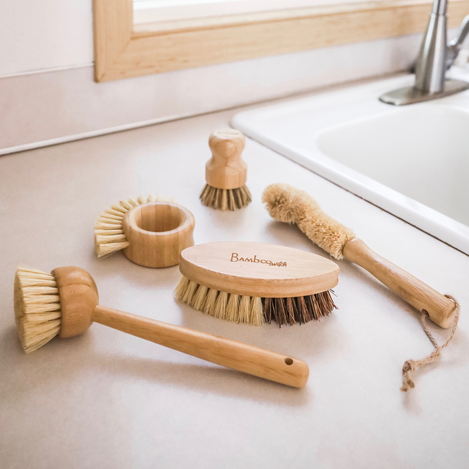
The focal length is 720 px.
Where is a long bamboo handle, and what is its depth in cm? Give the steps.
Pixel: (209, 348)
Endpoints: (93, 312), (307, 376)
Size in the image = sqrt((307 - 93)^2 + (376 - 312)^2) = 223 px
Real size ≈ 16.5 cm
Depth = focal length * real size / size in the image = 720 * 16.5 / 223 = 53.3 cm
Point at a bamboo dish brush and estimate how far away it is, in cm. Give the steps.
Pixel: (82, 309)
Endpoints: (14, 292), (307, 374)
Size in the image = sqrt((307 - 14)^2 + (374 - 292)^2) = 304 px
Real size ≈ 22.8 cm
Depth = focal length * real size / size in the image = 720 * 22.8 / 304 = 54.0 cm
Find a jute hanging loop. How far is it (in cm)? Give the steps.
Pixel: (430, 357)
Endpoints: (401, 390), (457, 300)
Size in the image = sqrt((457 - 401)^2 + (390 - 300)^2) = 106 px
Real size ≈ 8.1 cm
Depth = focal length * real size / size in the image = 720 * 8.1 / 106 = 55.0 cm
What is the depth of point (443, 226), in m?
0.698
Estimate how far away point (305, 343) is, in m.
0.575
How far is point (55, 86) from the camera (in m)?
0.814
